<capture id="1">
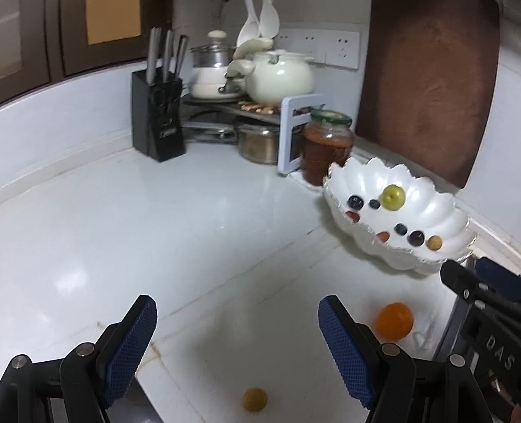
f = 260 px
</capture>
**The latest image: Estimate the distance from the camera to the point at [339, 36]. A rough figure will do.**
459mm

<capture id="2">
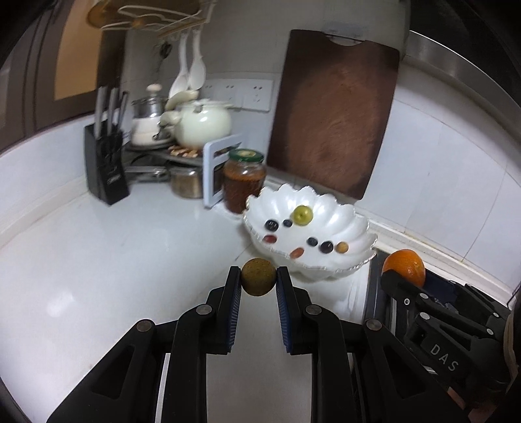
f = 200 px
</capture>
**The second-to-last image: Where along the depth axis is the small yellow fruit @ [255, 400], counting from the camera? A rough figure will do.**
174mm

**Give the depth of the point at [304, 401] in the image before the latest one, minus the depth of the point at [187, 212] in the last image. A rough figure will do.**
-287mm

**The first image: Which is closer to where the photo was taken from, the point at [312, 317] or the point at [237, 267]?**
The point at [312, 317]

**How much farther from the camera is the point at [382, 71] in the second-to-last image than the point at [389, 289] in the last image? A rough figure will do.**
290mm

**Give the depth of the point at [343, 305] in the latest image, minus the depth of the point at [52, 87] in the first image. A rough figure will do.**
-145mm

